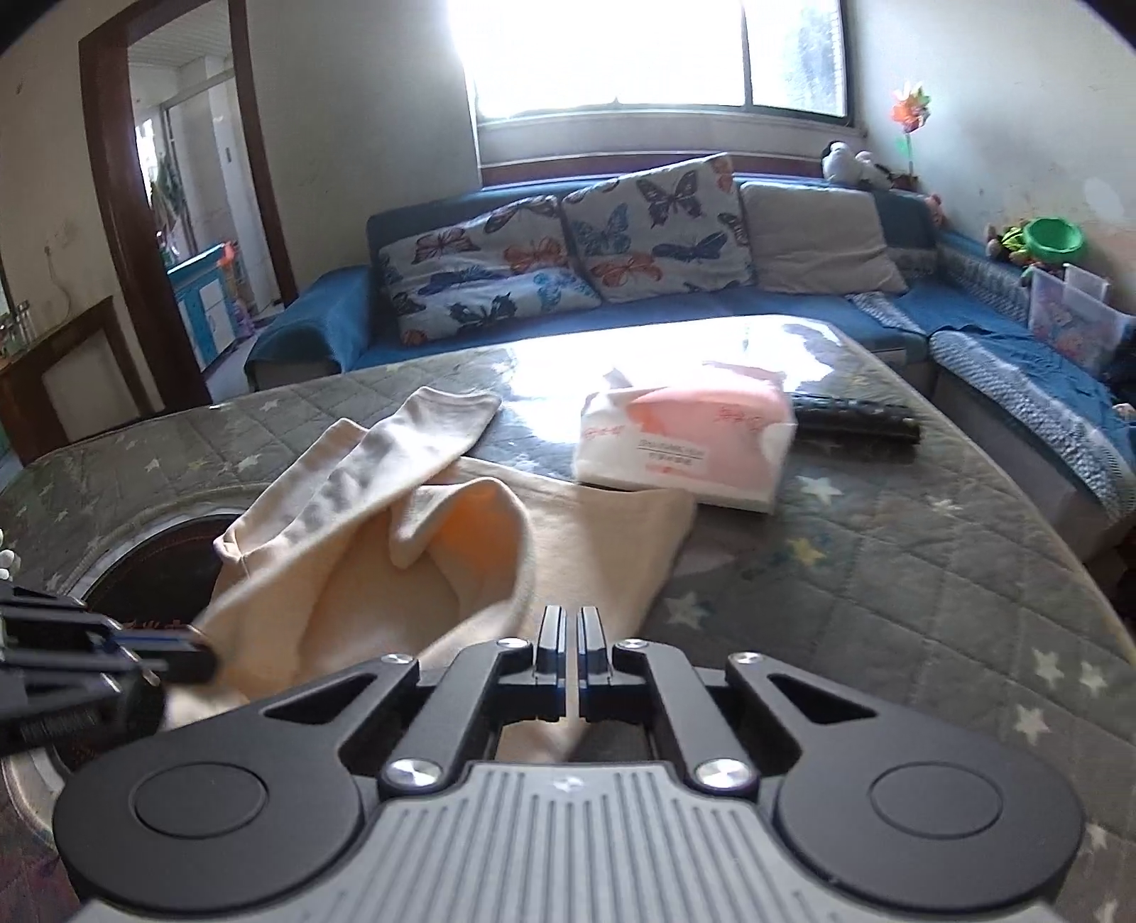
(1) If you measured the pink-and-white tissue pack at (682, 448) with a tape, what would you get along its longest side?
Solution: roughly 4.7 in
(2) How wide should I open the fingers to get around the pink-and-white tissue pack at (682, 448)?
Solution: roughly 2.7 in
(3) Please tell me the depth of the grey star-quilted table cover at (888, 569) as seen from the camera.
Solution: roughly 9.7 in
